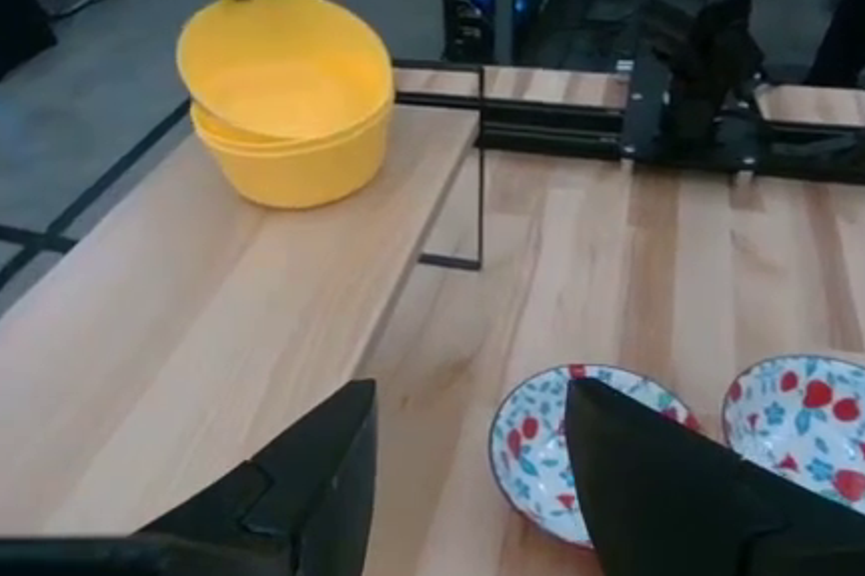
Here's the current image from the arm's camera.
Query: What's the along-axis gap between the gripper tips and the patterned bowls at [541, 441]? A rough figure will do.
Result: I'd say 25 cm.
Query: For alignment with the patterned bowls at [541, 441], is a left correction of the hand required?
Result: no
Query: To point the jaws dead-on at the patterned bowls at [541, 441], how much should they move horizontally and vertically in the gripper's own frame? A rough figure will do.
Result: Move 7 cm right and 17 cm down.
